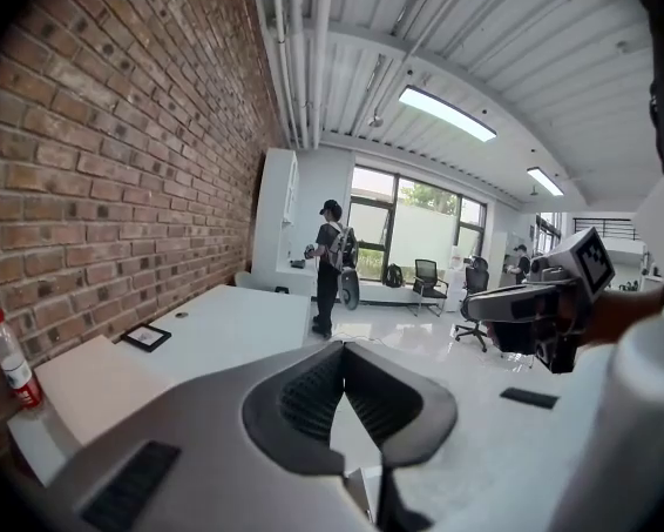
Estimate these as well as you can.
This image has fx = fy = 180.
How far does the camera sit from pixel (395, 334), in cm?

~226.2 centimetres.

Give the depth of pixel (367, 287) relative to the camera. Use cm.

~322.5 centimetres.

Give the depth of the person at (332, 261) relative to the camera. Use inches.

~75.7 inches.

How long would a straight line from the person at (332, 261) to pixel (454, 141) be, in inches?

~108.3 inches.

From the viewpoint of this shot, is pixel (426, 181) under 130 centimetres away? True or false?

False.

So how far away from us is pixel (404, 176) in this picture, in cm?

~327.7 centimetres.

